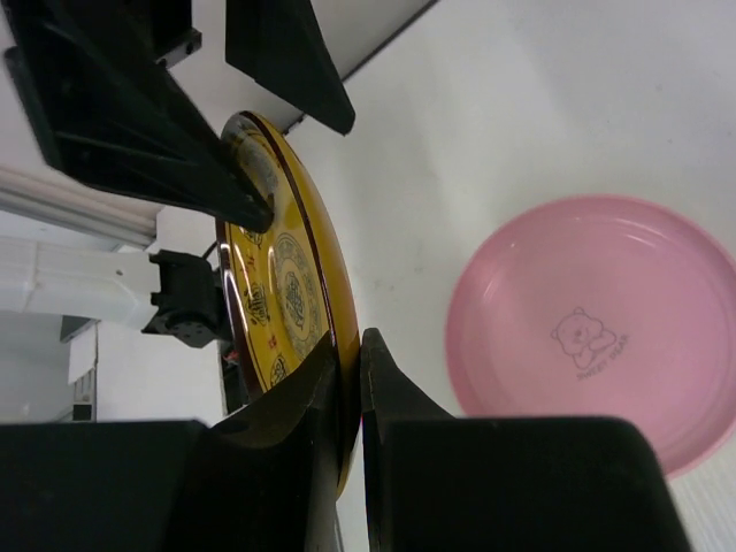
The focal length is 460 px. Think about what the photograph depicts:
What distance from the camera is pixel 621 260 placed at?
31.5 centimetres

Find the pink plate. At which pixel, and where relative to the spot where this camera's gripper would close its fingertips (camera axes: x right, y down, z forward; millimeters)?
(599,334), offset (165, 19, 165)

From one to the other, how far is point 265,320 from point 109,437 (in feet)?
0.626

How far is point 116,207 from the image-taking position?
0.765 meters

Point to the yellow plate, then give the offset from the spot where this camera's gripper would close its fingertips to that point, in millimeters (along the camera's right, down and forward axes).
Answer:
[282, 276], offset (-33, -20, 48)

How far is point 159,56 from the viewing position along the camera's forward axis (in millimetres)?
199

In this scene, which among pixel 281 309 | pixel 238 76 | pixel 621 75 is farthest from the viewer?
pixel 238 76

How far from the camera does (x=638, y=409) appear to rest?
11.39 inches

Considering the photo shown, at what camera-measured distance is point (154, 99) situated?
0.478 feet

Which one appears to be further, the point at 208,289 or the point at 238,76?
the point at 238,76

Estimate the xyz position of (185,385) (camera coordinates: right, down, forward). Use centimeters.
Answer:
(-25.8, 14.9, 63.2)

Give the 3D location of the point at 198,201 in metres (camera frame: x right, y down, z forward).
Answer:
(-0.070, -0.031, 0.183)

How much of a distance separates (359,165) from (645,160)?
0.952 ft

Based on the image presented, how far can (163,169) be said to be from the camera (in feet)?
0.577

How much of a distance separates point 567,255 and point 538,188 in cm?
7.3

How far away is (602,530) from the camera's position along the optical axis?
29 mm

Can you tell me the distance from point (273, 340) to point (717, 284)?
26.5 centimetres

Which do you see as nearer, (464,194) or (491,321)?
(491,321)

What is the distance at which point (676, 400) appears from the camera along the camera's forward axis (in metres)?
0.278
